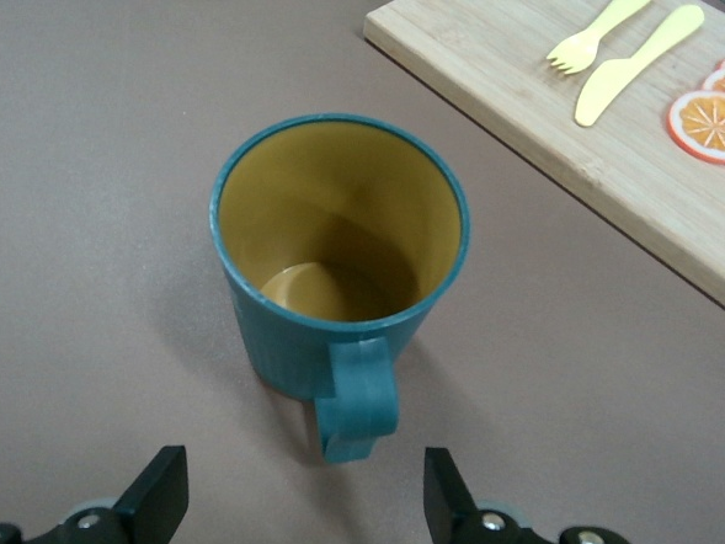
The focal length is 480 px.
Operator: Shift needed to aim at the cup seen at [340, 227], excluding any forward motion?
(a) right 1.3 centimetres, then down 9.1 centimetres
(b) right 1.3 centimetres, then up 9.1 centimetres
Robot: b
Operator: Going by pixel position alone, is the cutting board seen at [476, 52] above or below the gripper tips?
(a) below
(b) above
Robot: b
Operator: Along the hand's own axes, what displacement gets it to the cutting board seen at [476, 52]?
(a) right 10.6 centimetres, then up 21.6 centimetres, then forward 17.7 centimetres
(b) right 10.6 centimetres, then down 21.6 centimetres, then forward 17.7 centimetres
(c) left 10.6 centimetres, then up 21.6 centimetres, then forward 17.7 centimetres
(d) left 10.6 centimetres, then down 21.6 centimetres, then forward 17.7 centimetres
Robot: a
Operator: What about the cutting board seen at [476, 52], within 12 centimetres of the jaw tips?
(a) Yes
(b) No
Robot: b
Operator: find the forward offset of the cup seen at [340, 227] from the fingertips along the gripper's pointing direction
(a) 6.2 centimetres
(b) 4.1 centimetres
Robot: a
